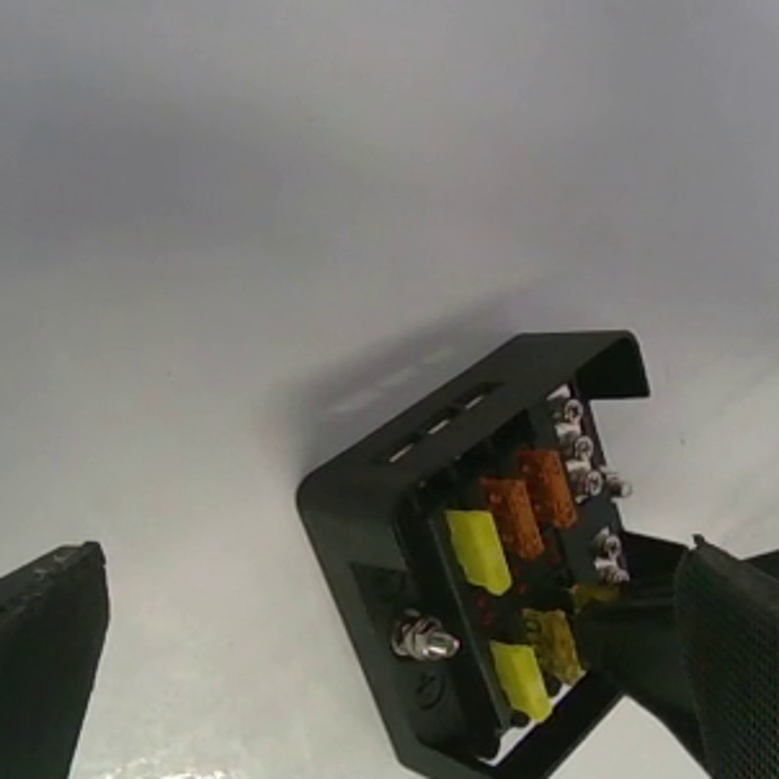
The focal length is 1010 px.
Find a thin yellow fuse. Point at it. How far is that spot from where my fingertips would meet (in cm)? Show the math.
Where the fingertips would meet: pixel (347, 556), depth: about 15.0 cm
Thin yellow fuse: pixel (478, 548), depth: about 21.6 cm
Ahead = object depth - fingertip depth = 21.6 - 15.0 = 6.6 cm
Right of the fingertips: about 2.5 cm
Down from the fingertips: about 0.6 cm
Total distance = sqrt(ahead^2 + right^2 + down^2) = sqrt(6.6^2 + 2.5^2 + 0.6^2) = 7.1 cm
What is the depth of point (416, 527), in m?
0.212
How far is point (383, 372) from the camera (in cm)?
23.6
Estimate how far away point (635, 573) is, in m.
0.259
